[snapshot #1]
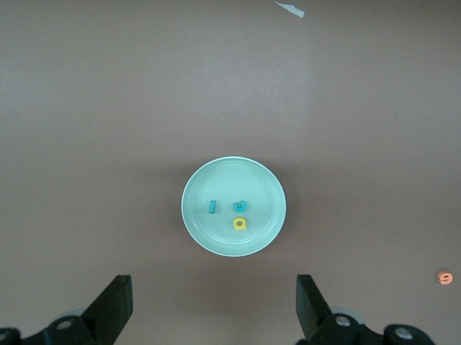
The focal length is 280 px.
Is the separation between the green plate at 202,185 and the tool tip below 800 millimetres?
Yes.

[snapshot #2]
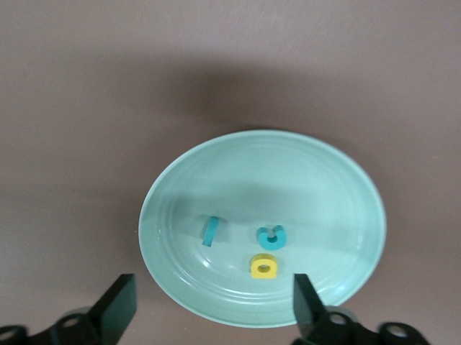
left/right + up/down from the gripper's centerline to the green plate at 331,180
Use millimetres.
87 to the right, 54 up

